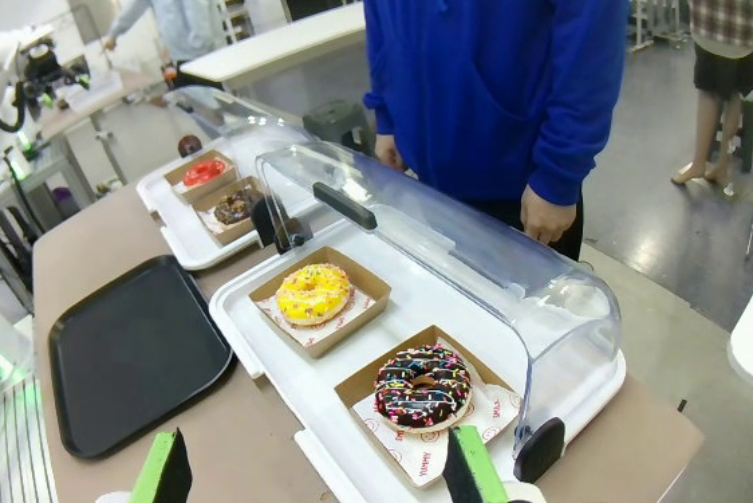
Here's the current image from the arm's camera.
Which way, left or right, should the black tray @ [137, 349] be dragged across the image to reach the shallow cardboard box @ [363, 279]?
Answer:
right
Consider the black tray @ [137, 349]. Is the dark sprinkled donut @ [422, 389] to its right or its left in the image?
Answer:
right
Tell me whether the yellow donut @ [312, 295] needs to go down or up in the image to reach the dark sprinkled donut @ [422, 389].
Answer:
down
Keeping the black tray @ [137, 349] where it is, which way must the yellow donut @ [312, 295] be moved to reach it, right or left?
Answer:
left
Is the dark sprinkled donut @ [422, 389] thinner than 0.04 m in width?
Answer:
Nope.
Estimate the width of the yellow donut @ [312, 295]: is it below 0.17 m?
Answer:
Yep.
